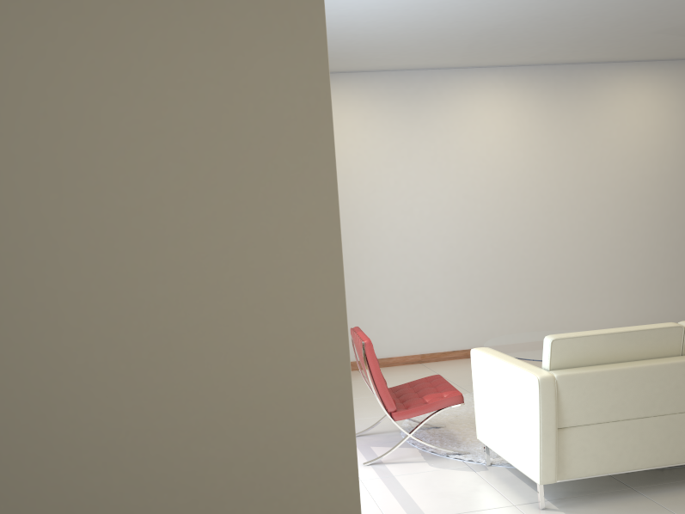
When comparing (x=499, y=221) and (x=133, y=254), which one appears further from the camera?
(x=499, y=221)

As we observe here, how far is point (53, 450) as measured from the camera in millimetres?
2062

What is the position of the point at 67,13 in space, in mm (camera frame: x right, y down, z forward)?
(-751, -665, 2023)

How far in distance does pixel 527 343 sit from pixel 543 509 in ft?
9.08

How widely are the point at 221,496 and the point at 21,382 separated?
0.62 meters

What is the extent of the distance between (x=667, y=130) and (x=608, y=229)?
1370mm

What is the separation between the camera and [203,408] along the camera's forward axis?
2.13 meters

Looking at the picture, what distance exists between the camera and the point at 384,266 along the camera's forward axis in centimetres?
823

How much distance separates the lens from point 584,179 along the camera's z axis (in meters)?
8.64

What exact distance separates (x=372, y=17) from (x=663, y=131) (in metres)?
4.53

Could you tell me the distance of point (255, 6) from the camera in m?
2.12

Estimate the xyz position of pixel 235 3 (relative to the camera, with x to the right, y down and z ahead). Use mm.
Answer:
(-304, -719, 2108)

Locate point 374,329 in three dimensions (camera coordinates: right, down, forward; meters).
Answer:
(0.34, 0.77, 8.23)

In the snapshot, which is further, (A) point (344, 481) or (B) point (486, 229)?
(B) point (486, 229)

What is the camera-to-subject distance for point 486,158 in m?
8.41

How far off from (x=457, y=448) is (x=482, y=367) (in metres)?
0.84

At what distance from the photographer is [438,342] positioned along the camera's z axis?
8.38 meters

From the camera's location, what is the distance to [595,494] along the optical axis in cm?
433

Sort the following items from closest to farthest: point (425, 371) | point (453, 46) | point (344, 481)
point (344, 481), point (453, 46), point (425, 371)

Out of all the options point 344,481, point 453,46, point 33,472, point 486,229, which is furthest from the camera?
point 486,229

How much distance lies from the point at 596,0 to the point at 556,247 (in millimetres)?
3316

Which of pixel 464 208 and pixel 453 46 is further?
pixel 464 208

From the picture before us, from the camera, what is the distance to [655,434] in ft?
13.8
